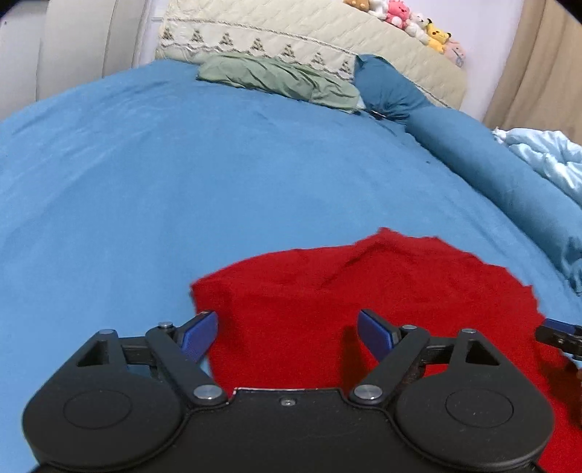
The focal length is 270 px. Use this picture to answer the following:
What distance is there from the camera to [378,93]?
1.09 m

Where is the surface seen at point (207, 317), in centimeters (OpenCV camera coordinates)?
(-3.9, 3.2, 12.5)

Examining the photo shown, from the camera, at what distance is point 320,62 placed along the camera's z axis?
1.09 metres

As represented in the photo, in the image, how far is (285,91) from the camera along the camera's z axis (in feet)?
2.77

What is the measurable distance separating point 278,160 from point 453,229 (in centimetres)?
27.6

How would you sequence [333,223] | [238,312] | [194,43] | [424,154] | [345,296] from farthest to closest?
[194,43], [424,154], [333,223], [345,296], [238,312]

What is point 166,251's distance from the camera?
0.17 meters

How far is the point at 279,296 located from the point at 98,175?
0.21m

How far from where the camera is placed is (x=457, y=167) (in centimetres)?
71.7

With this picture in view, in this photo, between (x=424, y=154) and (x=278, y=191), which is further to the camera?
(x=424, y=154)

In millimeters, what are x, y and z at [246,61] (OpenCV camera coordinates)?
(-153, -690, 800)

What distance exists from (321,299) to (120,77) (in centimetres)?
79.7

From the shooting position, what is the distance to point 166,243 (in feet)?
0.58

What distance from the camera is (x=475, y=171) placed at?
2.092 ft

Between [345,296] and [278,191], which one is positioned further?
[278,191]

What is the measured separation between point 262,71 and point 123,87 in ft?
1.73

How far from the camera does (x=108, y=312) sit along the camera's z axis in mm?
123

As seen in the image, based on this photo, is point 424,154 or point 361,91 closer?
point 424,154

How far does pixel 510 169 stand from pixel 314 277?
743 millimetres

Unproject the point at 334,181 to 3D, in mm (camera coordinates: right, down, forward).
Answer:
(60, -90, 339)

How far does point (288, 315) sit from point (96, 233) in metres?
0.15

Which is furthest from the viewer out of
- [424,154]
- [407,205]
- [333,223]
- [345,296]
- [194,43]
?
[194,43]

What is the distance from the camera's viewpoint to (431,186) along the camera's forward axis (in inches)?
19.34
